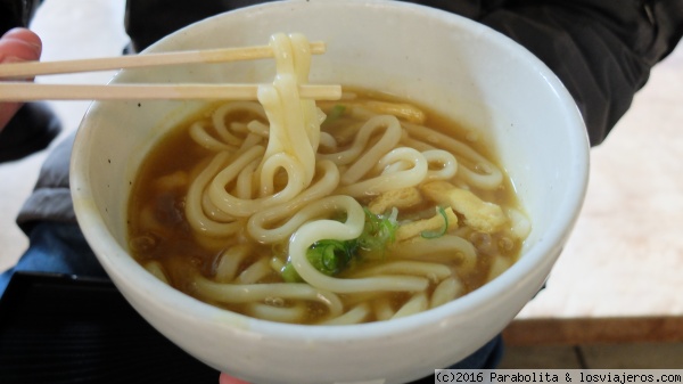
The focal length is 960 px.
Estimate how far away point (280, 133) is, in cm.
32.2
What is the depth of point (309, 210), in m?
0.32
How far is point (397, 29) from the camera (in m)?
0.35
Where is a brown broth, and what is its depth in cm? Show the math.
Location: (192, 258)
Endpoints: (131, 213), (520, 240)
Apparent size = √((520 - 131)² + (240 - 213)²) = 390 px
Actual size ≈ 13.2 cm
Distance = focal length · actual size / apparent size = 960 · 13.2 / 390 = 32.5 cm
